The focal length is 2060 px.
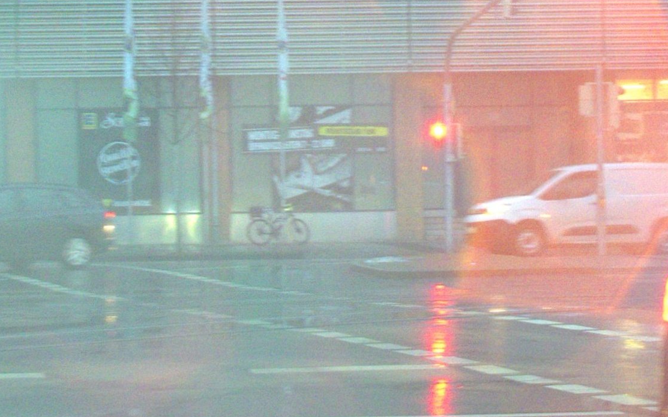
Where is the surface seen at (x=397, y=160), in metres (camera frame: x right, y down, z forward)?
(1.75, -1.32, 57.03)

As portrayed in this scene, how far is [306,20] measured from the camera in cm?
5629

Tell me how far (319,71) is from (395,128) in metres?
2.73

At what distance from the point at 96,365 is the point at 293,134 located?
833 cm

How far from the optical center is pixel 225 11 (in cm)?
5610

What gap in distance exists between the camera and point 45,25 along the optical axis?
5588 centimetres

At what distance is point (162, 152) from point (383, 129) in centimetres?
613

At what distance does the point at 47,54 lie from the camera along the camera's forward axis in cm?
5589

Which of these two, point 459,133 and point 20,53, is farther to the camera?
point 20,53

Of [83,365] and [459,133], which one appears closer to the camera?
[459,133]

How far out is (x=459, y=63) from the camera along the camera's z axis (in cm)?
5650

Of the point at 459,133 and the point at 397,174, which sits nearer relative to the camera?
the point at 459,133

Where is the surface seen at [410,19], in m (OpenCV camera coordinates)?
(2.10, -5.15, 56.49)

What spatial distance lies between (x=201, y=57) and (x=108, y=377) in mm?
9092

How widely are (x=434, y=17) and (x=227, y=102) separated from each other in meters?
6.45

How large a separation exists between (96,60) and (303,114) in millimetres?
6023

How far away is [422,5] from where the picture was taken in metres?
56.5

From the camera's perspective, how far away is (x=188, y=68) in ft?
185

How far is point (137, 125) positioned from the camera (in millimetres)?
56659

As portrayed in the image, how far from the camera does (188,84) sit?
56.7 m

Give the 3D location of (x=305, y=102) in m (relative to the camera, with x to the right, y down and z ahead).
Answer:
(-0.75, -2.77, 54.48)
